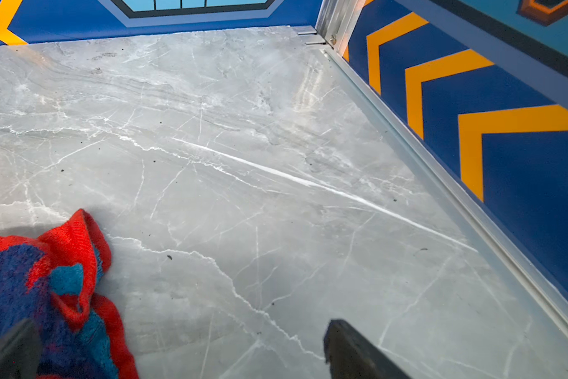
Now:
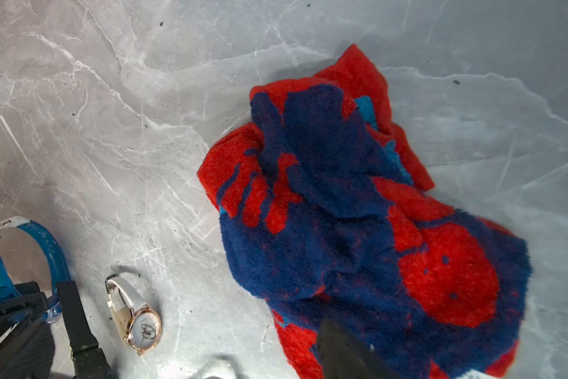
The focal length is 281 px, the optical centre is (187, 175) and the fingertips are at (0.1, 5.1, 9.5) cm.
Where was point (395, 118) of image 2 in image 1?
[114, 292]
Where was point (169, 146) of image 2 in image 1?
out of view
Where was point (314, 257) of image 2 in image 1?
out of view
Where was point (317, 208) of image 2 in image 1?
out of view
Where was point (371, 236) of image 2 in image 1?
out of view
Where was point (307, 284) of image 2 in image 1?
out of view
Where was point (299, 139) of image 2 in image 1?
out of view
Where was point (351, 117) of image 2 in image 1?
[34, 287]
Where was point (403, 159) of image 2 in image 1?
[112, 345]
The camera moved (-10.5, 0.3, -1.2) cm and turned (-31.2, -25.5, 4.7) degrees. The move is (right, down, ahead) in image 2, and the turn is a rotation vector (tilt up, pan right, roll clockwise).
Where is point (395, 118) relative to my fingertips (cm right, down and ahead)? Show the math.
In image 1: (114, 292)
Lens distortion: small
Corrected for the turn = (114, 292) rotated by (31.2, 25.5, -4.7) degrees = (248, 130)
Parallax in x = 248 - 395 = -147 px
Pixels from centre = 248 - 187 = 61 px
Depth = (focal length * move right - pixels from centre * move ahead) / parallax = (281 * (-10.5) - 61 * (-1.2)) / (-147) = (-2950.5 - (-73.2)) / (-147) = -2877.3 / (-147) = 19.6 cm
Right of the camera ≈ 14.5 cm
Down from the camera ≈ -3.7 cm
From the fingertips = (right, down, depth) - fingertips = (14.5, -3.7, 19.6) - (0.1, 5.1, 9.5) = (14.4, -8.8, 10.1) cm
Would the fingertips close on that exact spot? no
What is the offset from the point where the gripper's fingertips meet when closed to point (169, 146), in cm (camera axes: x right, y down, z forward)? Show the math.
In image 1: out of view, so can't triangulate
Depth by eye ≈ 27.1 cm
Right of the camera ≈ -1.7 cm
Down from the camera ≈ -2.6 cm
From the fingertips = (right, down, depth) - fingertips = (-1.7, -2.6, 27.1) - (0.1, 5.1, 9.5) = (-1.8, -7.7, 17.6) cm
Would the fingertips close on that exact spot? no
